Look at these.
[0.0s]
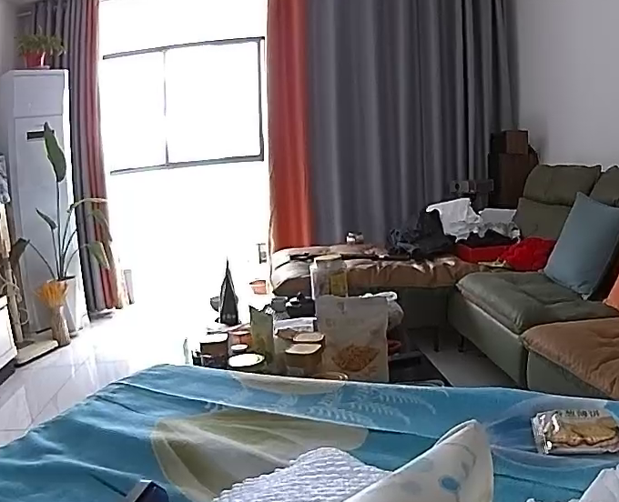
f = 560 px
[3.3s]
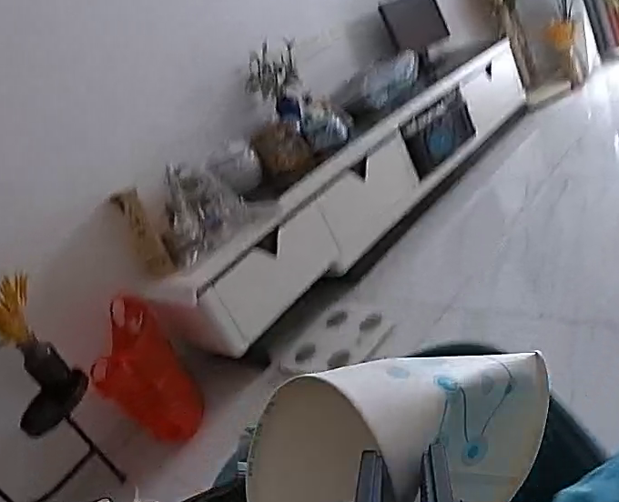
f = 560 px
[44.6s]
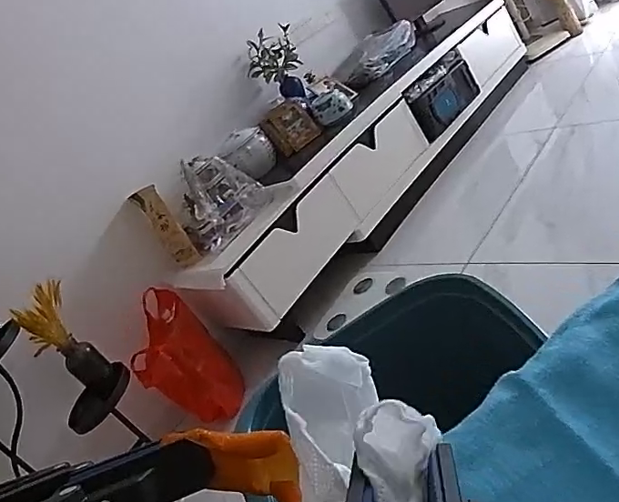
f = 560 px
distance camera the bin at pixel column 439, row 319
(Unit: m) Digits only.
0.38

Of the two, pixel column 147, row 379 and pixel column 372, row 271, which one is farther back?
pixel column 372, row 271

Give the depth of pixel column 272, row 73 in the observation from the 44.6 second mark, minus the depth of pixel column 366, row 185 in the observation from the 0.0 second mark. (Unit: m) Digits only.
-1.70

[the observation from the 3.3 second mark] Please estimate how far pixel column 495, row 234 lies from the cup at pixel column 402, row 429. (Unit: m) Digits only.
1.78

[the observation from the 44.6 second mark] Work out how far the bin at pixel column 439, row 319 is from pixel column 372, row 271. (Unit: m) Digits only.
1.47

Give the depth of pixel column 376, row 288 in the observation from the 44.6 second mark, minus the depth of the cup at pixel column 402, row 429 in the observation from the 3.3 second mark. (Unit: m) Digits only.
1.62

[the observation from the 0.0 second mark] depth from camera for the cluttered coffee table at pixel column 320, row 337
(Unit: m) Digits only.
1.18

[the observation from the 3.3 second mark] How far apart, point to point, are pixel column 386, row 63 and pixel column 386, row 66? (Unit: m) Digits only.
0.06

